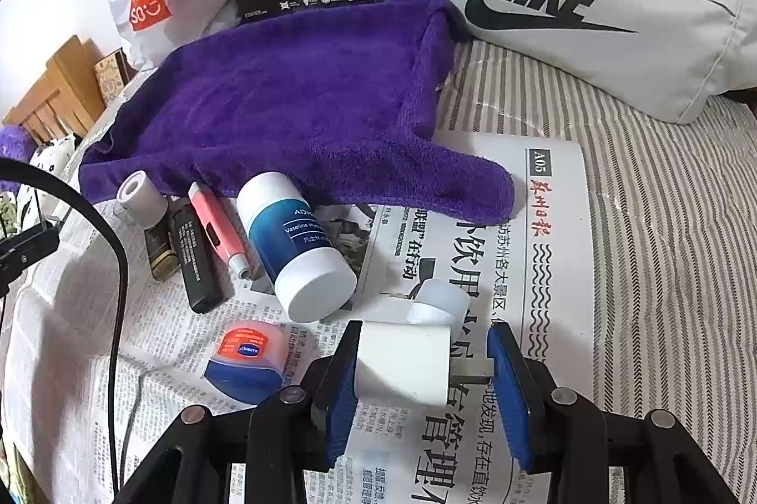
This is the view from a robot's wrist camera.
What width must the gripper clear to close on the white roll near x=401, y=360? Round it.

1 inch

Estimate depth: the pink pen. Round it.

7 inches

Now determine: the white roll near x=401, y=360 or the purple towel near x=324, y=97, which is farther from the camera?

the purple towel

